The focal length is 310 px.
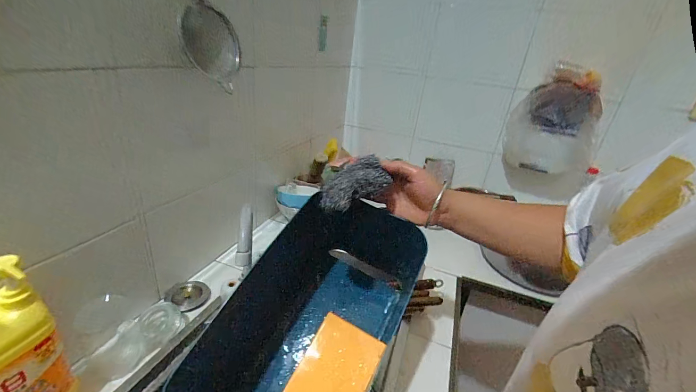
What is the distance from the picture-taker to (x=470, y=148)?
3.915 feet

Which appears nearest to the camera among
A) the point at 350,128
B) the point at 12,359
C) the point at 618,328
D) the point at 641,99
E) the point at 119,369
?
the point at 618,328

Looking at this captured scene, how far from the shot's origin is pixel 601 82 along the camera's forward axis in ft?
3.14

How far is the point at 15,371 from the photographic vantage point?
363mm

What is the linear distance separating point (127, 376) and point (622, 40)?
58.57 inches

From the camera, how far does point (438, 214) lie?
0.42 m

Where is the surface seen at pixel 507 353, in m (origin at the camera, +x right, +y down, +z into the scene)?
(0.462, 0.458, 0.898)

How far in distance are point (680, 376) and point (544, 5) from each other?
1.19 m

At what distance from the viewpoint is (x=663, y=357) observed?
168 millimetres

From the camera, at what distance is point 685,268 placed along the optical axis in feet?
0.59

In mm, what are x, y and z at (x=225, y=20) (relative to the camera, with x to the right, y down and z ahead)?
(-235, -338, 596)

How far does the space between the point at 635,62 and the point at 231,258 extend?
1.30m

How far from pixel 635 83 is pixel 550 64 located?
249mm

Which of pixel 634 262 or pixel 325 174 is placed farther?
pixel 325 174

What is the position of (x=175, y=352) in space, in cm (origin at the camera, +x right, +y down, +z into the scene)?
(-30.6, 27.8, 55.0)

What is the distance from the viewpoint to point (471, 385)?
883 mm

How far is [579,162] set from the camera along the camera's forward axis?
1.04 m

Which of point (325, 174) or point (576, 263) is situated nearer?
point (576, 263)

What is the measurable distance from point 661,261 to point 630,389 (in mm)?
81

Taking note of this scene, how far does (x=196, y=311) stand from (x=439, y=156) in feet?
3.26

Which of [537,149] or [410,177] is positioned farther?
[537,149]

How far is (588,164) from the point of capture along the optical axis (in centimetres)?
104.3

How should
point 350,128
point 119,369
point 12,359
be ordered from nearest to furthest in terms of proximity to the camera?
1. point 12,359
2. point 119,369
3. point 350,128
